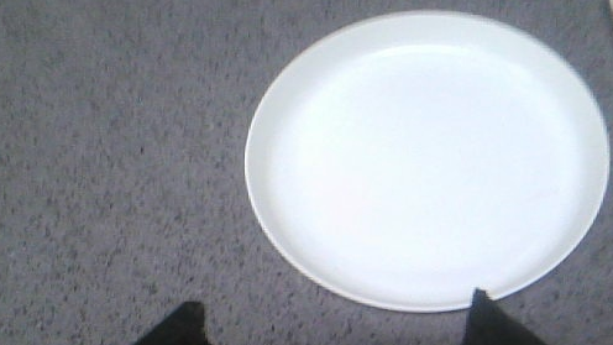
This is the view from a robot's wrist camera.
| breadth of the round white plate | 18.1 centimetres |
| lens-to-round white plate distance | 33.2 centimetres |
